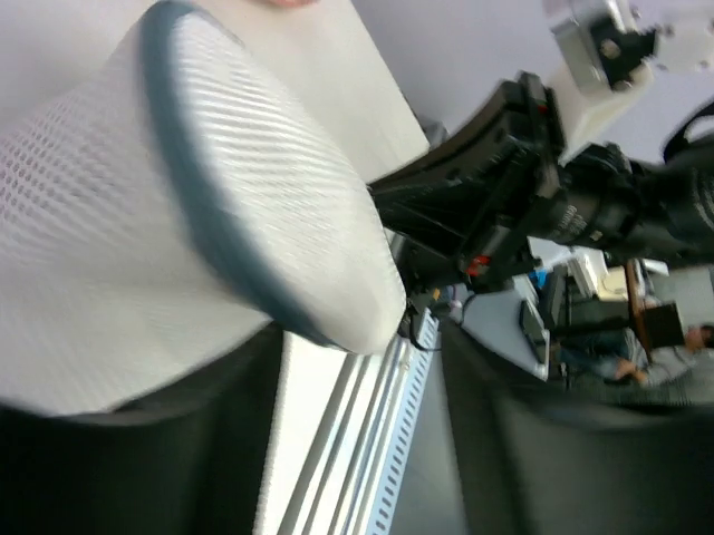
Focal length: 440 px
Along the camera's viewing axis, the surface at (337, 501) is 39 cm out.
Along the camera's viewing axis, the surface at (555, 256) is 46 cm out.
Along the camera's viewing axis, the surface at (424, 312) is 57 cm out.
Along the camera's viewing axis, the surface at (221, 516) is 8 cm out.
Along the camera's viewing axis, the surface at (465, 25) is 61 cm out.
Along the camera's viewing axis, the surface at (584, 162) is 23 cm out.
